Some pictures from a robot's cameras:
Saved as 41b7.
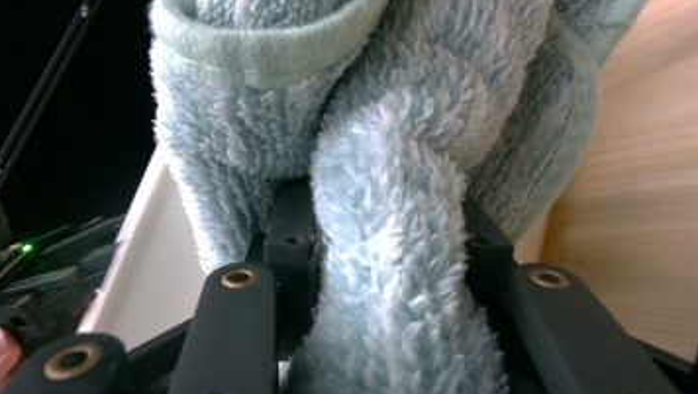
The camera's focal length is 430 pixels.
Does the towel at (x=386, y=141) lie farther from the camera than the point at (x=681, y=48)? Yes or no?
no
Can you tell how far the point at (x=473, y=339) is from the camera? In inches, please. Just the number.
2.6
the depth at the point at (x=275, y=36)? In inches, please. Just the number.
2.6
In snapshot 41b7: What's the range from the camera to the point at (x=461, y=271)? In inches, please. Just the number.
2.7
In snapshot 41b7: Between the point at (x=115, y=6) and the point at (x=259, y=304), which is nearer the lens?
point at (x=259, y=304)
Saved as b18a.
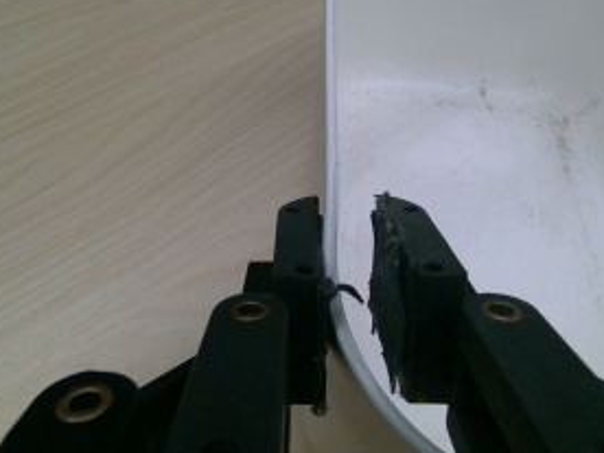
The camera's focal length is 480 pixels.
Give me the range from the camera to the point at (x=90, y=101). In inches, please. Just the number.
11.8
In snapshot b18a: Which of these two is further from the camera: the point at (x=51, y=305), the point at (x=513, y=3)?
point at (x=513, y=3)
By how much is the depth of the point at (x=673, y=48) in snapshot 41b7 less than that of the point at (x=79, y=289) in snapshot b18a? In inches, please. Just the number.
2.7
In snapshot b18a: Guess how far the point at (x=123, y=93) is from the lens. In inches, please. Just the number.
12.0
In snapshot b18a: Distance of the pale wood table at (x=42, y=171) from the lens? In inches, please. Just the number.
10.5
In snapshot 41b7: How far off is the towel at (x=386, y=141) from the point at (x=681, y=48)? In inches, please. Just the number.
6.1
